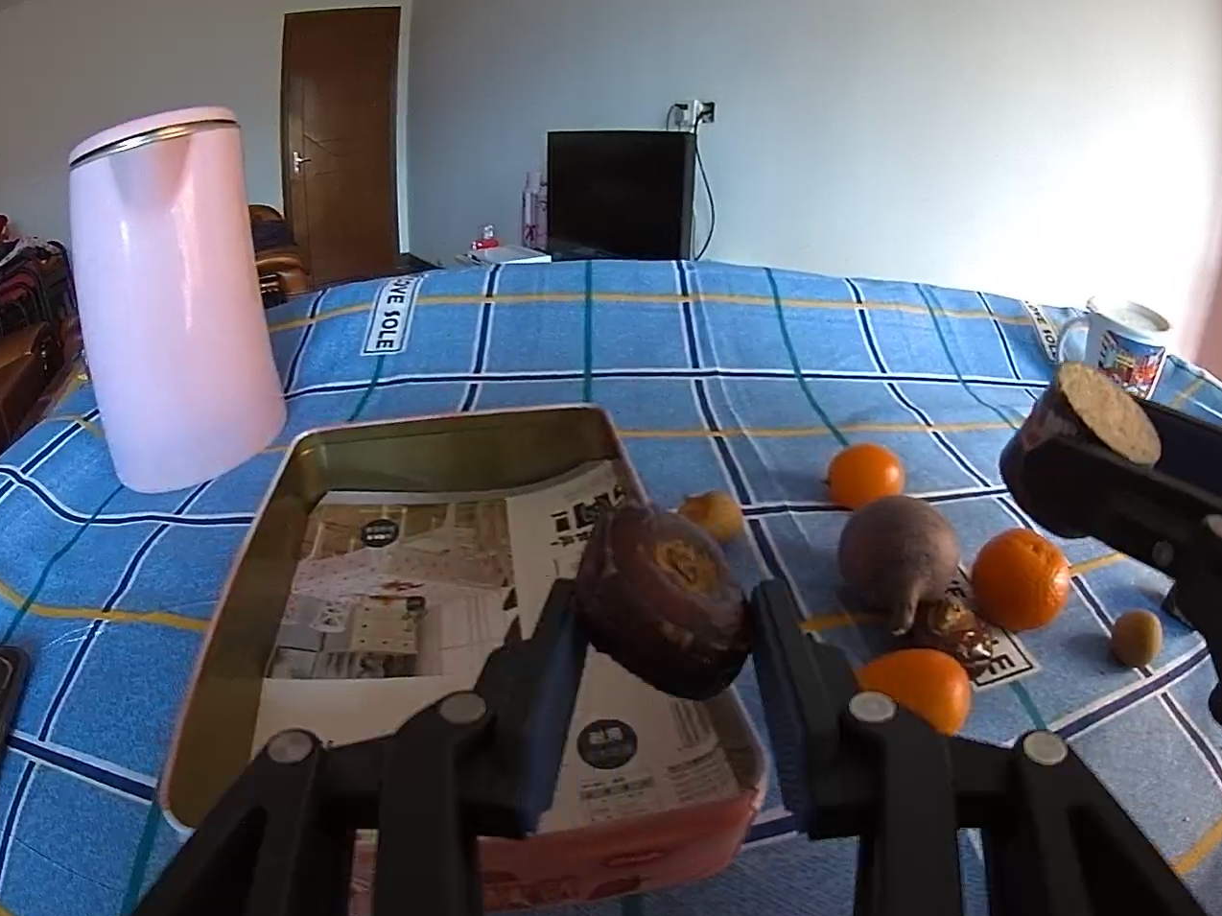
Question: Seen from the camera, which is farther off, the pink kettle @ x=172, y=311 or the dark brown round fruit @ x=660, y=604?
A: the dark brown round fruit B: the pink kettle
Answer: B

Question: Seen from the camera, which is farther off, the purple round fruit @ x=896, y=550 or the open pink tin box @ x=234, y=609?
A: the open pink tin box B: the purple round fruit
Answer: B

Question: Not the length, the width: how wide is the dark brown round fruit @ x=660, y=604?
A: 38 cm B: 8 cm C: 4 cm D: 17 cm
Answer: C

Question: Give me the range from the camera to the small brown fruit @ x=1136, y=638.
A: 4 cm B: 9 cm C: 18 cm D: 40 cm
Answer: C

